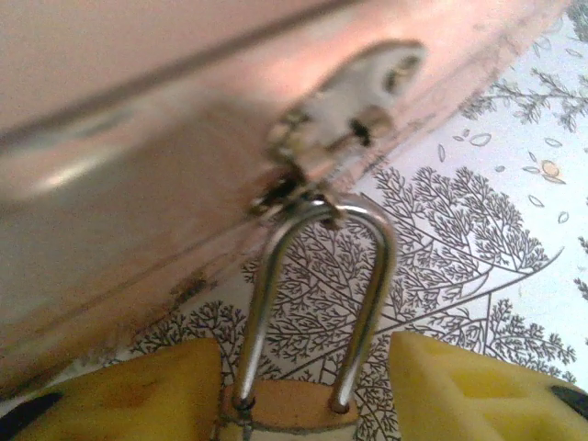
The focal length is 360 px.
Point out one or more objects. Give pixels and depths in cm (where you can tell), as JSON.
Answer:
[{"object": "pink tin", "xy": [139, 138]}, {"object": "hasp", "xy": [354, 83]}, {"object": "padlock", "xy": [286, 408], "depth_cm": 8.2}]

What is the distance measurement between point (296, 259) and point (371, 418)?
1.95 inches

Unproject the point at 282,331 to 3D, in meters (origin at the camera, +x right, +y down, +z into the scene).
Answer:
(-0.004, 0.032, 0.103)

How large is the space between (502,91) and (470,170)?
49 mm

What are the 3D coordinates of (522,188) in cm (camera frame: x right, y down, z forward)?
(8.9, -1.3, 14.0)

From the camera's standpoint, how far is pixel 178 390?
2.61 inches

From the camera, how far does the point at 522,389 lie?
0.063 m

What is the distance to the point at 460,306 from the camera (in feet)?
0.383

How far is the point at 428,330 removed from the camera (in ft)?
0.366

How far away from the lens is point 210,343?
0.282 ft

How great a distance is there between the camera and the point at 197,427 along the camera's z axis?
7.4 centimetres

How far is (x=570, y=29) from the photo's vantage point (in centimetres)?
18.4

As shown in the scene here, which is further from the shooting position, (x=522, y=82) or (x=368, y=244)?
(x=522, y=82)

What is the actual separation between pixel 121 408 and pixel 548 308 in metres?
0.133

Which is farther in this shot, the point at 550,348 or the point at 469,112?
the point at 469,112

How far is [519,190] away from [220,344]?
0.125 m

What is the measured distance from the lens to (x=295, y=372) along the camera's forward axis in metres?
0.100

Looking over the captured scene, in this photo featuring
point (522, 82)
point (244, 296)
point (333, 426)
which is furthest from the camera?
point (522, 82)
